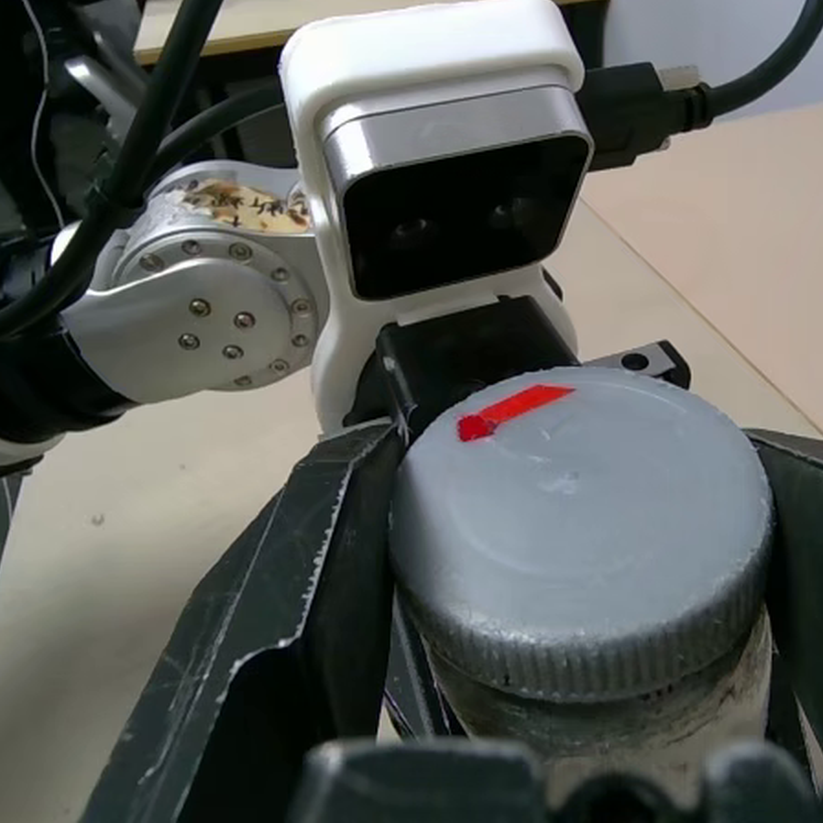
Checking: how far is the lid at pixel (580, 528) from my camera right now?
83 mm, roughly.

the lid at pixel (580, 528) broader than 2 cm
Yes.

